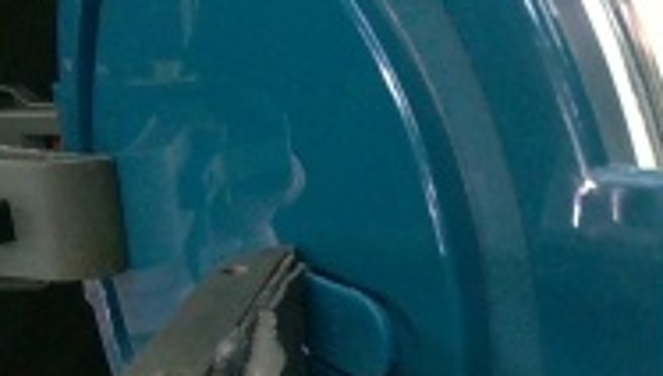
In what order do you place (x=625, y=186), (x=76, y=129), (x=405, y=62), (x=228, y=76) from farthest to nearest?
(x=76, y=129)
(x=228, y=76)
(x=405, y=62)
(x=625, y=186)

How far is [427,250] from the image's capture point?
0.254 feet

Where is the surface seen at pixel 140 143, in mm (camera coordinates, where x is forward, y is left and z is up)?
(163, 37, 8)

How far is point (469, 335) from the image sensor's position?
0.075 m

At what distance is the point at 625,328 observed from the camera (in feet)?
0.196

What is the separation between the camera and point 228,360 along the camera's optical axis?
0.238 feet

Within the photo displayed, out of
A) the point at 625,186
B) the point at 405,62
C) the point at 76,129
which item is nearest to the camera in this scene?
the point at 625,186

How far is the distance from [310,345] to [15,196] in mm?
114

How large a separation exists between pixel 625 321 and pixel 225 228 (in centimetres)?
7.6

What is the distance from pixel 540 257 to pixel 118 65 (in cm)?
11.5

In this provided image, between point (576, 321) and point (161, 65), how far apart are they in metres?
0.095

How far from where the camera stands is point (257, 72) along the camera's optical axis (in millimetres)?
104

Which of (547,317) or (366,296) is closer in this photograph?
(547,317)

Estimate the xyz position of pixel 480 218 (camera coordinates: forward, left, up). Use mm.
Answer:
(74, -15, -3)

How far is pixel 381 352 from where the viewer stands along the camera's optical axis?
0.085 m

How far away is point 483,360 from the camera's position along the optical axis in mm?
75

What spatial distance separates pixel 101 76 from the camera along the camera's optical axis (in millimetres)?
176

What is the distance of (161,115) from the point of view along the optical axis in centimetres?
14.6

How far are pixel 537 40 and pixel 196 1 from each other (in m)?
0.064

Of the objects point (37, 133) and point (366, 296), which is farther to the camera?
point (37, 133)

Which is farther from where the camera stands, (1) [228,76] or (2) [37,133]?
(2) [37,133]

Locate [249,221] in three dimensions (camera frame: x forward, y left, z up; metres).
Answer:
(0.113, 0.011, -0.005)
